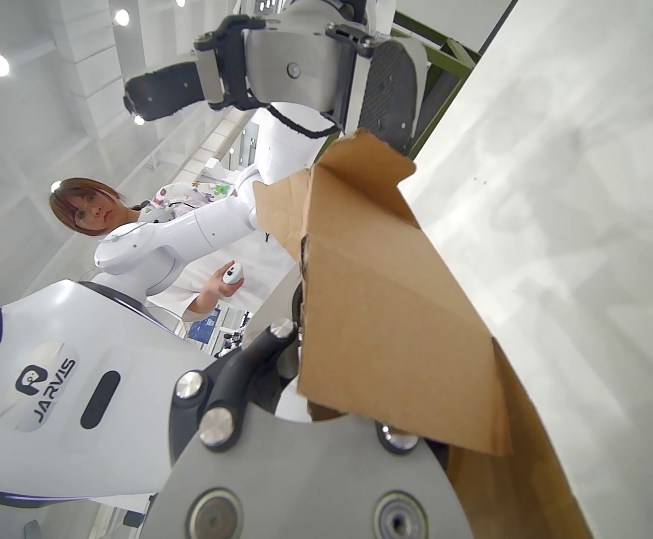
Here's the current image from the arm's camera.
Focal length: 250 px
<question>How far off is the surface at x=487, y=373 from whoever took this picture?</question>
<answer>7.7 centimetres.</answer>
<question>How far off is the surface at x=126, y=409 from whoever took this picture?</question>
<answer>28.7 centimetres.</answer>
<question>How far off is the surface at x=70, y=191 from whoever took this picture?</question>
<answer>65.8 centimetres.</answer>
<question>How far off is the surface at x=94, y=75 from whoever took this picture?</question>
<answer>327.2 centimetres.</answer>
<question>How far off is the surface at x=356, y=407 from whoever took this picture?</question>
<answer>5.5 centimetres.</answer>
